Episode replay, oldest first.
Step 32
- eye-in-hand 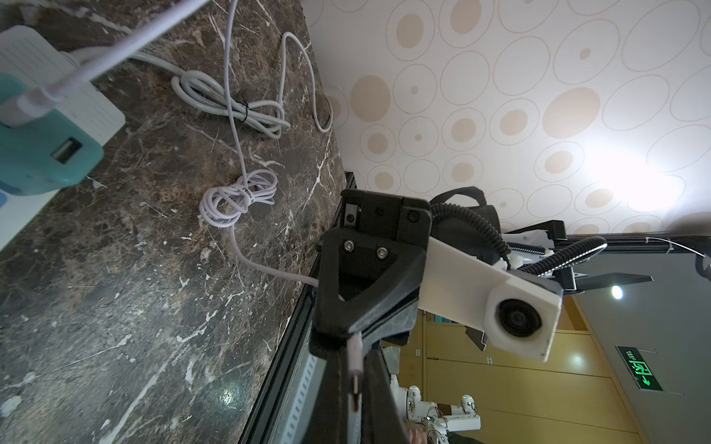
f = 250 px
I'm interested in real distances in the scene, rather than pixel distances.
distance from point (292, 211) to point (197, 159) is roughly 18.7 cm
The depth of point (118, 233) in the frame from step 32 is 19.4 cm.
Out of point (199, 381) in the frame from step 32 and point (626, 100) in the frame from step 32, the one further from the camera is point (626, 100) in the frame from step 32.
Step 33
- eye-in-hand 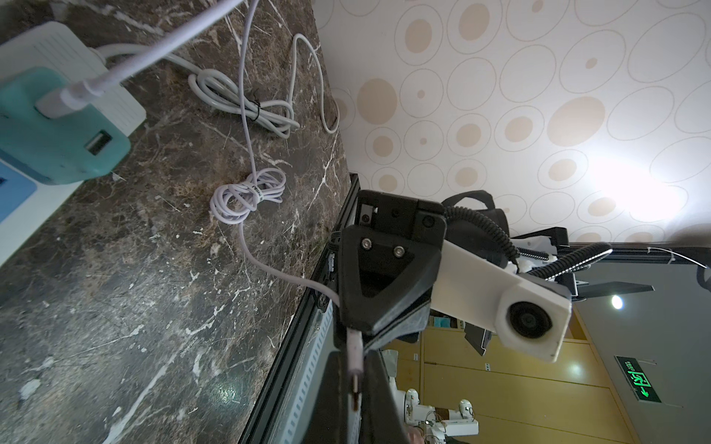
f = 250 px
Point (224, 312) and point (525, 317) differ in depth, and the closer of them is point (525, 317).
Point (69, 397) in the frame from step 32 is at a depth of 16.3 cm.
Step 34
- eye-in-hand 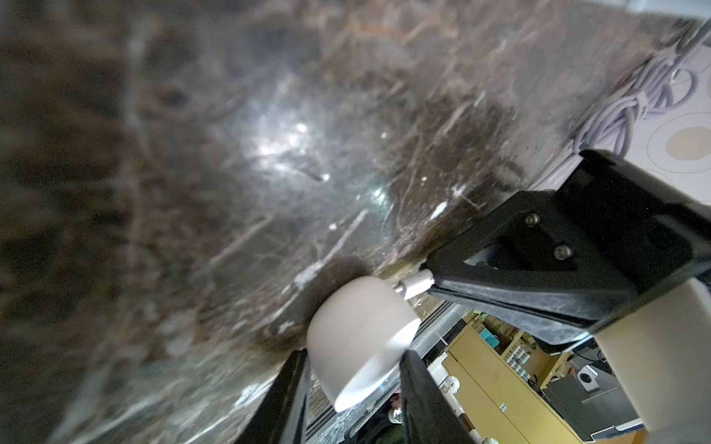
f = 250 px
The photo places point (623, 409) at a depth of 59.3 cm.
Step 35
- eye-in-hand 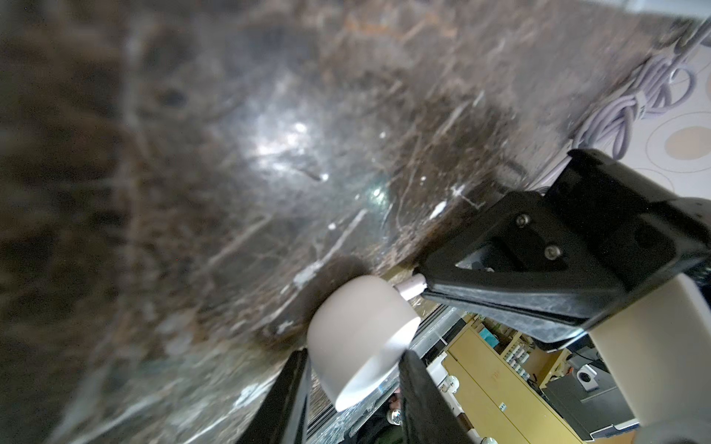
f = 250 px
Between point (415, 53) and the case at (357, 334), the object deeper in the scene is the case at (357, 334).
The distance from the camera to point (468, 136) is 8.4 cm.
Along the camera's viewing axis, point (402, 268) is 12.5 cm out.
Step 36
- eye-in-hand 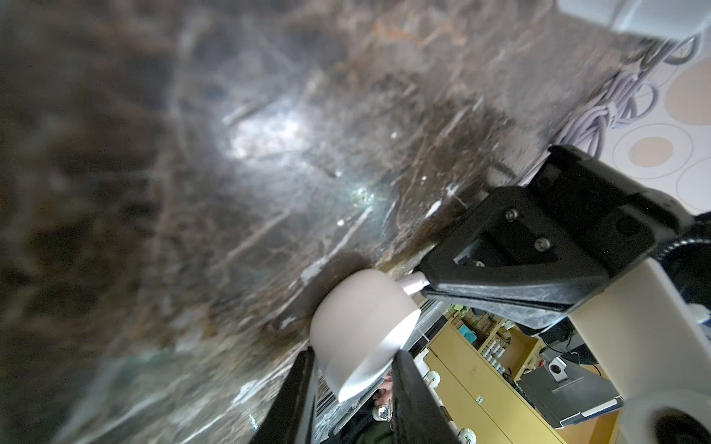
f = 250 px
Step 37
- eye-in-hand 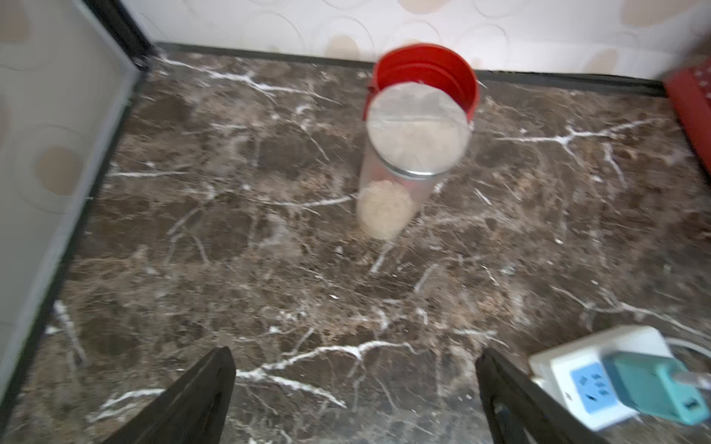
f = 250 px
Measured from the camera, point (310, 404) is 24.3 cm away.
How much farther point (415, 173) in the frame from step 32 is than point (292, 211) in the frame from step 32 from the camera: 30.5 cm.
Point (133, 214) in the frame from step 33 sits 19.9 cm from the camera.
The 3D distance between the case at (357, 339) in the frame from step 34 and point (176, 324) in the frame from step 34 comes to 4.7 cm.
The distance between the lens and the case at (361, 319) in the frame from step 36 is 7.9 cm.
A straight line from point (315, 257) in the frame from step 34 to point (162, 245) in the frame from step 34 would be 3.6 cm long.
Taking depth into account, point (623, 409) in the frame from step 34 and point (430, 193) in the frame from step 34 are 90.6 cm apart.
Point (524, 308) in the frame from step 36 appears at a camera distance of 12.7 cm.
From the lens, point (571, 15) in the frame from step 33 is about 47.8 cm away.
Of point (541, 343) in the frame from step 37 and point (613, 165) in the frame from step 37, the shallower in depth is point (541, 343) in the frame from step 37.
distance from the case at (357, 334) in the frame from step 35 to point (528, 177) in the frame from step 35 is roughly 17.7 cm
